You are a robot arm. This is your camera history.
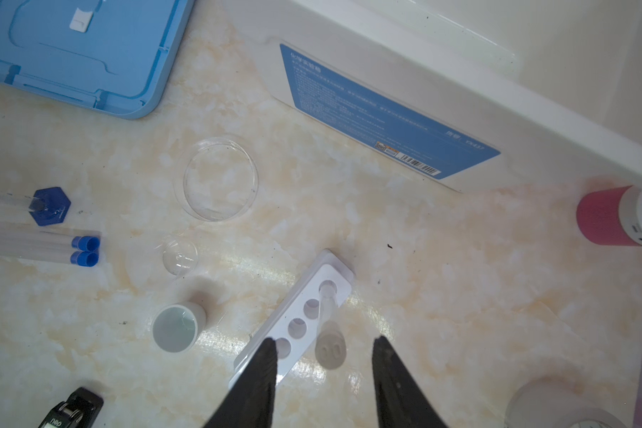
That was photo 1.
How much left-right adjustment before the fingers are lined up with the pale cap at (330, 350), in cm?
0.5 centimetres right
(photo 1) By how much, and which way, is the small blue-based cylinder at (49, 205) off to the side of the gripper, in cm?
30.3 centimetres left
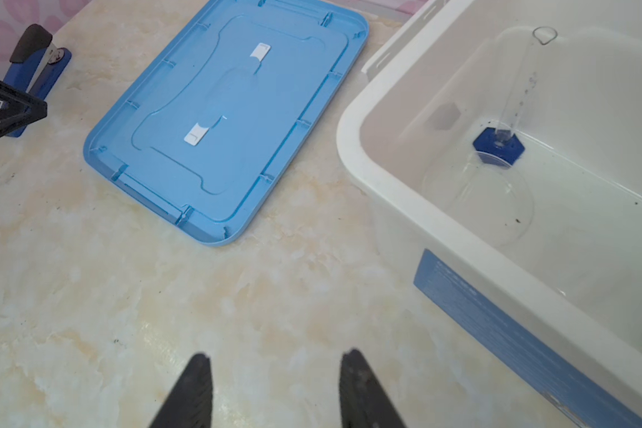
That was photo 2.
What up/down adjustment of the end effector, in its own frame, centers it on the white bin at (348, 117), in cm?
1.1 centimetres up
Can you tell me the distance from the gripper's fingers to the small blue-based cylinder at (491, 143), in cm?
35.3 centimetres
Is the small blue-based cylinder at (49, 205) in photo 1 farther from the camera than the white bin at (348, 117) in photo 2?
yep
